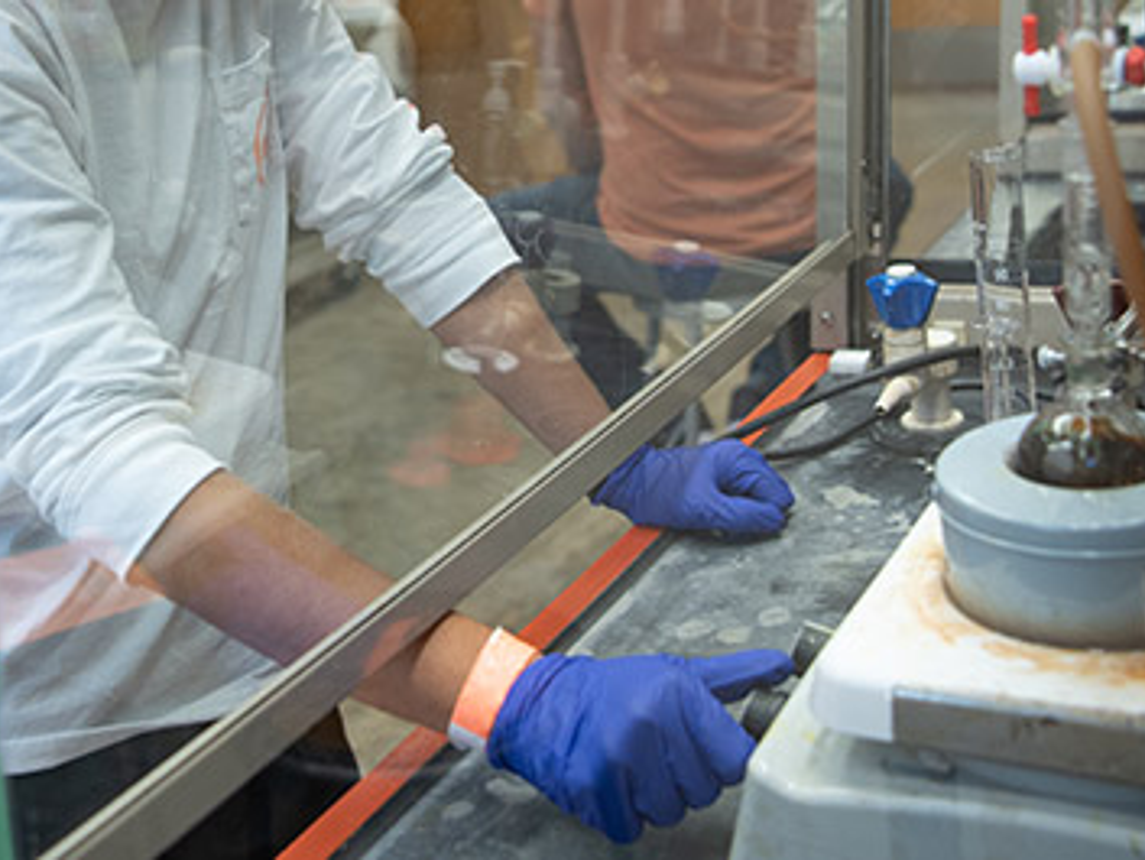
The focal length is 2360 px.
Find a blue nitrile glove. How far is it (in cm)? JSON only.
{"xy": [630, 735], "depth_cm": 129.0}
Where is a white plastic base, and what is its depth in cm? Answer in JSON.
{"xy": [1091, 696], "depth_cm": 105.3}
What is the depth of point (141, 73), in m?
1.433
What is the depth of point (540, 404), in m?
1.698
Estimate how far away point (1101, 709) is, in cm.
104.5
